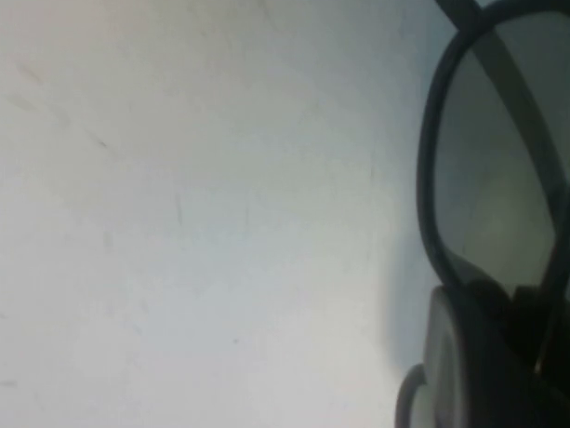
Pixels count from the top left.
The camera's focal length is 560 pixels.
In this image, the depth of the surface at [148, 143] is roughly 15 cm.
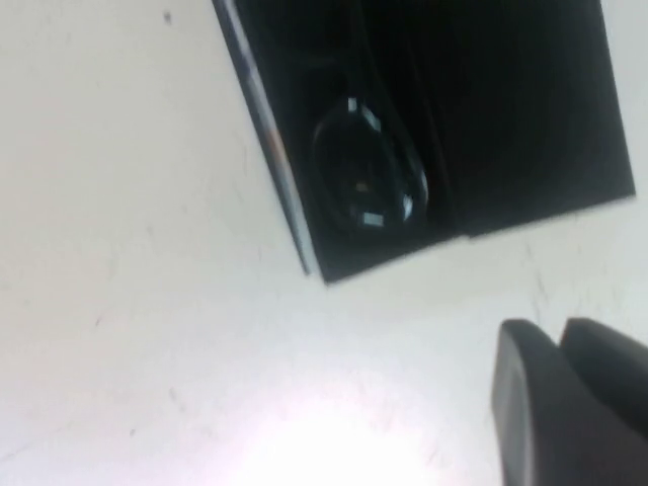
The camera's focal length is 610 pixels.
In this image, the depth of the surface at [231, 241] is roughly 26 cm.
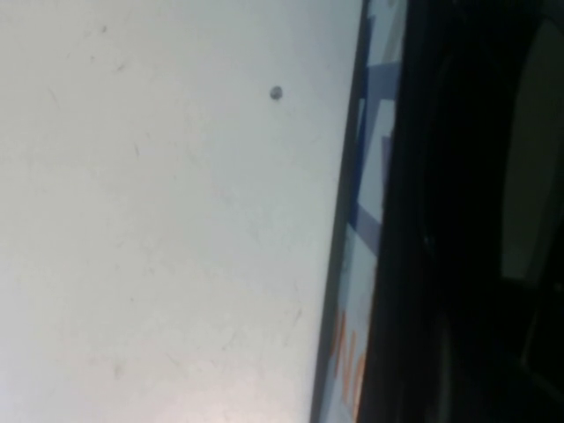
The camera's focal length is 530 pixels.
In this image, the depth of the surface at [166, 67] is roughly 13 cm.
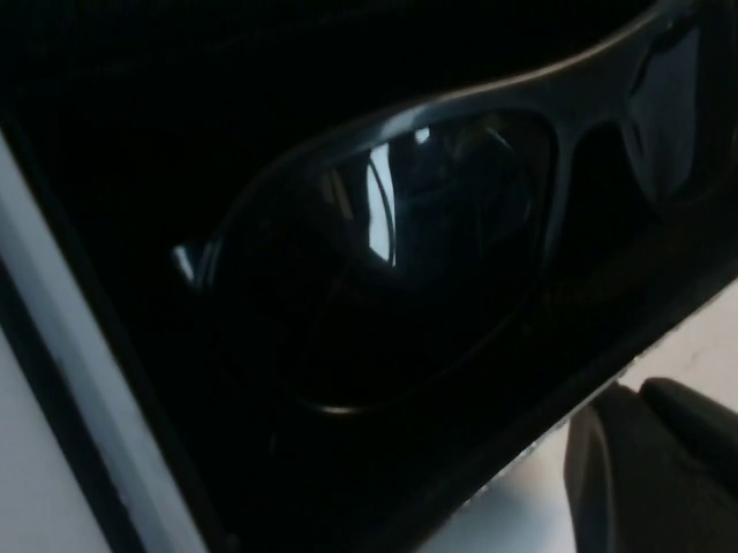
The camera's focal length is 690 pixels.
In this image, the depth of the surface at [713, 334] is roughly 17 cm.
